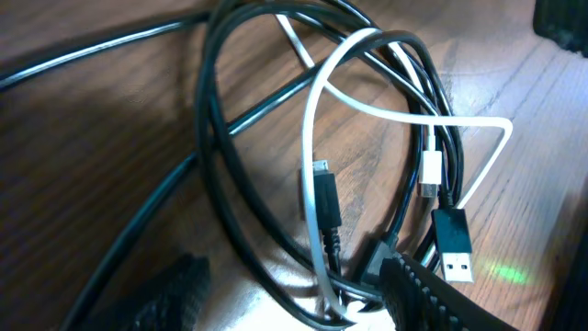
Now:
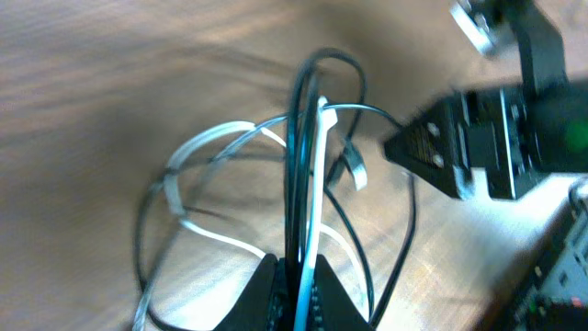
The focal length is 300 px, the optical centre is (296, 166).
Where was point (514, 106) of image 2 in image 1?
moved
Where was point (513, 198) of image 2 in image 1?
moved
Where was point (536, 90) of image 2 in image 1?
moved
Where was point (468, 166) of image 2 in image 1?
moved
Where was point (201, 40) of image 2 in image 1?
out of view
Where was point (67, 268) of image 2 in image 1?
out of view
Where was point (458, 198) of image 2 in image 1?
moved
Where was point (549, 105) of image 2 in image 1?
moved
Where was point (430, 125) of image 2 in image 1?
moved
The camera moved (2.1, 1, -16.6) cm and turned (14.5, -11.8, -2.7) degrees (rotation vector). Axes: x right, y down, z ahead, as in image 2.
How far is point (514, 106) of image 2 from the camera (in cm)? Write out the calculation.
Match in image 1: it moved, so can't triangulate
Depth: about 15.8 cm
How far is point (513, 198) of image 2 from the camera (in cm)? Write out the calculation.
Match in image 1: it moved, so can't triangulate
Depth: about 15.5 cm
